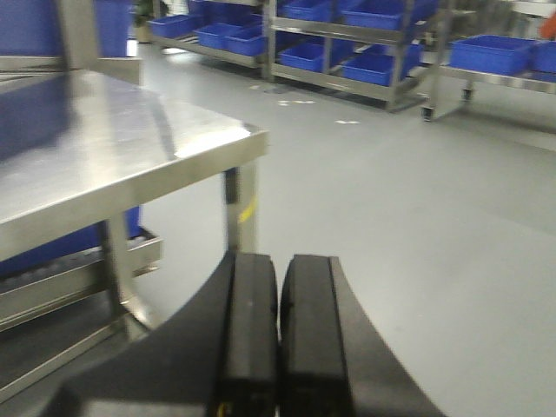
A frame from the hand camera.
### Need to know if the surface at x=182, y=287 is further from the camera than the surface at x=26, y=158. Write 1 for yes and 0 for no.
1

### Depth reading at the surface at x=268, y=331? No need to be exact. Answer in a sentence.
The range from the camera to the surface at x=268, y=331 is 9 cm.

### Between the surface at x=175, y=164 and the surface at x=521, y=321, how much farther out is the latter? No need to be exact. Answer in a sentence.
The extra depth of the surface at x=521, y=321 over the surface at x=175, y=164 is 80 cm.

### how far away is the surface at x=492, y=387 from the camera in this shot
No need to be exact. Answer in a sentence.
From where the picture was taken, the surface at x=492, y=387 is about 113 cm away.

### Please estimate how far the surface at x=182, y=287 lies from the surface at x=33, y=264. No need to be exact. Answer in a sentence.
The Euclidean distance from the surface at x=182, y=287 to the surface at x=33, y=264 measures 47 cm.

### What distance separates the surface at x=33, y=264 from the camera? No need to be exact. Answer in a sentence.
Judging by eye, the surface at x=33, y=264 is 118 cm from the camera.

